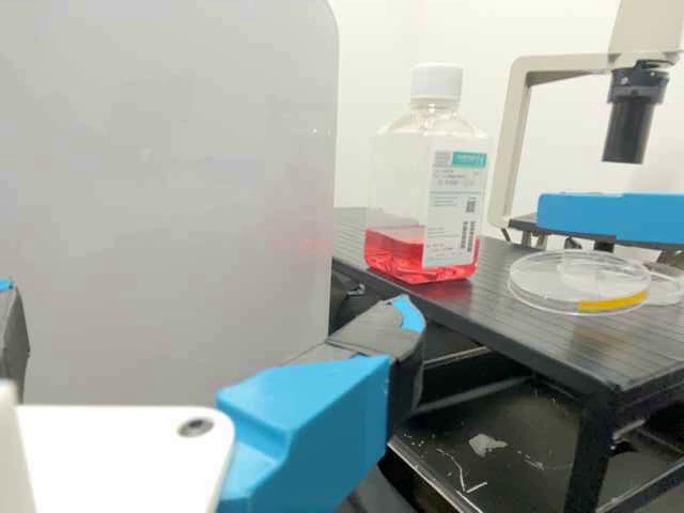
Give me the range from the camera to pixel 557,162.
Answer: about 0.903 m
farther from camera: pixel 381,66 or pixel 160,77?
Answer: pixel 381,66
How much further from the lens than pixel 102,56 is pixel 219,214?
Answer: about 0.053 m
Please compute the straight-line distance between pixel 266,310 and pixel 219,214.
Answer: about 0.087 m
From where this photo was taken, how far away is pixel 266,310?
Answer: about 0.352 m
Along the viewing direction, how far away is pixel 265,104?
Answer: about 0.317 m
